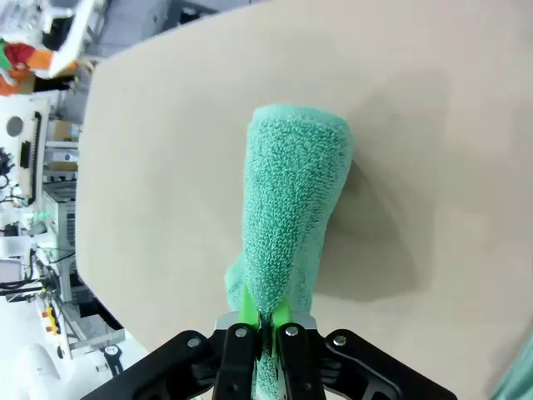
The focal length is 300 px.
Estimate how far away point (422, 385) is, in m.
0.072
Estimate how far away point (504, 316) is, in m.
0.182
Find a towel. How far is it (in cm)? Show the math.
Location: (298, 146)
Edges: (274, 308), (305, 107)
Span in the image = √((305 - 274)² + (308 - 107)²) = 203 px
Real span ≈ 8.9 cm
Depth = focal length · real span / span in the image = 300 · 8.9 / 203 = 13.2 cm
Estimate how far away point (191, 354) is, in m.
0.090
